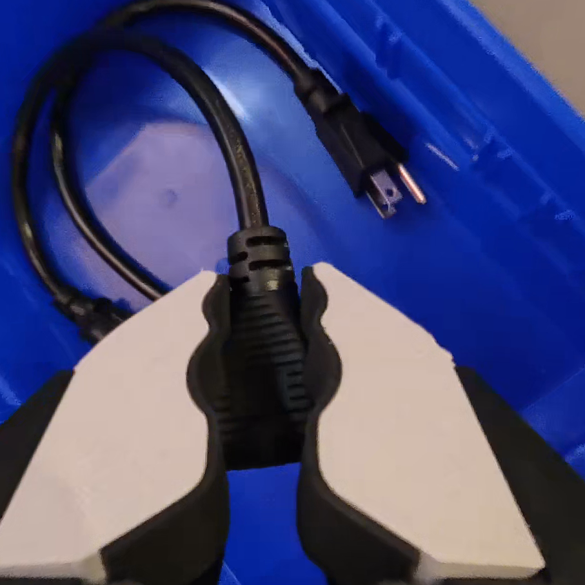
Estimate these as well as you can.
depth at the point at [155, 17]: 25.4 cm
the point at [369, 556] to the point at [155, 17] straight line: 26.2 cm
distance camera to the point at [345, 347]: 9.7 cm
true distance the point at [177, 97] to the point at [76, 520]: 22.4 cm
